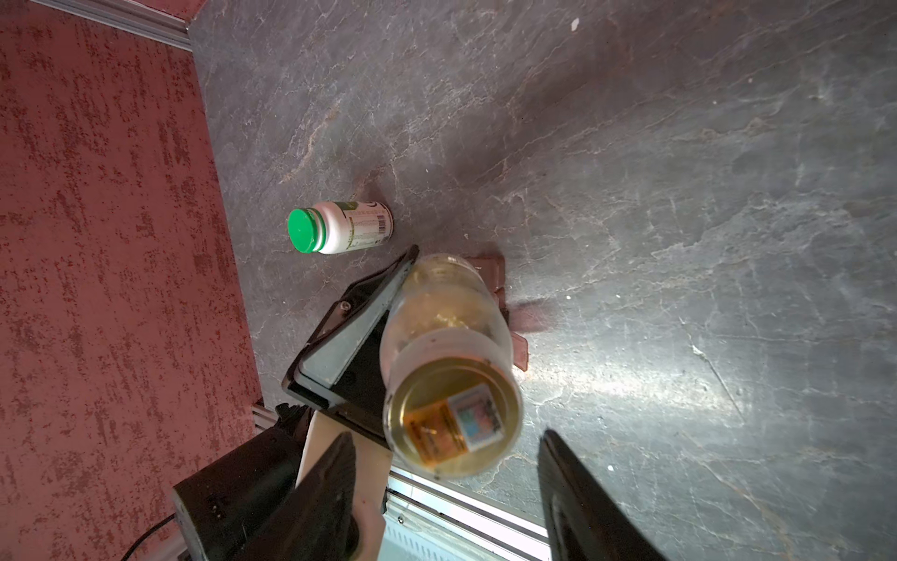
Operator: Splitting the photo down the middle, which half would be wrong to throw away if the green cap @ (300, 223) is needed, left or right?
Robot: Left.
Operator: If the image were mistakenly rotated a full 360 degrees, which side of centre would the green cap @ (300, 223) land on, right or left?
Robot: Left.
